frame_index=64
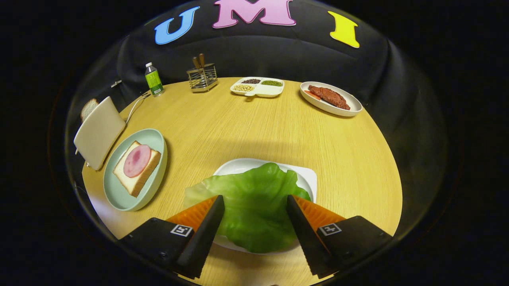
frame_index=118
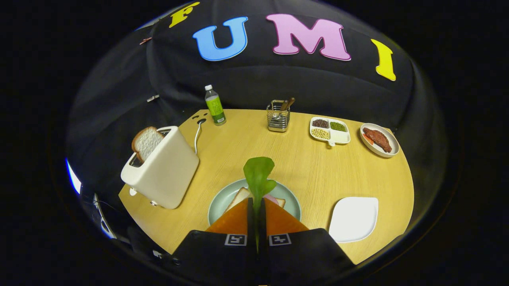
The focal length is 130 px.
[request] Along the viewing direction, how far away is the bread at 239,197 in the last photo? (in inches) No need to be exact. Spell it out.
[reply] eleven inches
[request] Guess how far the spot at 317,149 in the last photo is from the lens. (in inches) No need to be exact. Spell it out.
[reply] sixteen inches
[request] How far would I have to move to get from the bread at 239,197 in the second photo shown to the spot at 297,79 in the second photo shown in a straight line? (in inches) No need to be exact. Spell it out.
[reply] twenty-three inches
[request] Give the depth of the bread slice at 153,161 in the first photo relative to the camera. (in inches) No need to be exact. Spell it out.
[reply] seven inches
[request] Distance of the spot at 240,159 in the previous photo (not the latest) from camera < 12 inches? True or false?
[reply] true
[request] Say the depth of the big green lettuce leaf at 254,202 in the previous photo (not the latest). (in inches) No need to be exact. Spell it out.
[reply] five inches
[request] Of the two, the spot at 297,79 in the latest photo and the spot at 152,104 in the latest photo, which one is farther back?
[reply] the spot at 152,104 in the latest photo
